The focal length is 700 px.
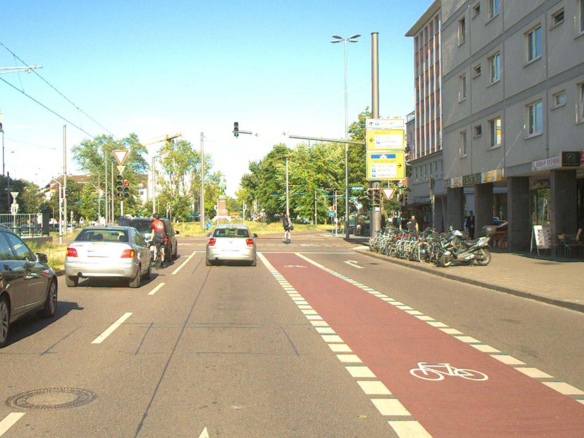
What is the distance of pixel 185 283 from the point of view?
17.6 metres

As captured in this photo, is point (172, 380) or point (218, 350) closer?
point (172, 380)

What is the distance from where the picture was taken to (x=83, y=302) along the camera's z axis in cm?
1311

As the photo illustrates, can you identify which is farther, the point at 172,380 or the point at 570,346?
the point at 570,346

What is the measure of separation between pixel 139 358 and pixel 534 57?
80.0ft

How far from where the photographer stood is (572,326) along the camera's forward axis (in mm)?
11010

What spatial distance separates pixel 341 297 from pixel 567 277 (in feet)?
22.5

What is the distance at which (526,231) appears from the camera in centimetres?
3090

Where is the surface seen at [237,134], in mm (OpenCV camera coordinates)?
(-3152, -4576, 39913)

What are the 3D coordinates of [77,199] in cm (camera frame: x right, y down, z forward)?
(-2410, -210, 7759)

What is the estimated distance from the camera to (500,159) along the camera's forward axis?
104ft

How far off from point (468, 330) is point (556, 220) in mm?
17777

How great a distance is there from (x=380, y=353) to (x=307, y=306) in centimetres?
455

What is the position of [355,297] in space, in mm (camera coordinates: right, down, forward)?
(1324, 1564, 14632)

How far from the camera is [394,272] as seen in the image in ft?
74.0

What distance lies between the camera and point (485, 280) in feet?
59.6

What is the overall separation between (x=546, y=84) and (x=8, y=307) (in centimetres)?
2343

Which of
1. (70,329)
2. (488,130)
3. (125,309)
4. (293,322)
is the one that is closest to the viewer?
(70,329)

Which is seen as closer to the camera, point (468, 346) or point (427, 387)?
point (427, 387)

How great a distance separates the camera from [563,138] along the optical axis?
25.5 metres

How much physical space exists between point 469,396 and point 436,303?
24.6 ft

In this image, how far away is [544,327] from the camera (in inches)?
431

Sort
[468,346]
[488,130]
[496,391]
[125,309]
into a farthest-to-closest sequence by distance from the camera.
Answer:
[488,130]
[125,309]
[468,346]
[496,391]
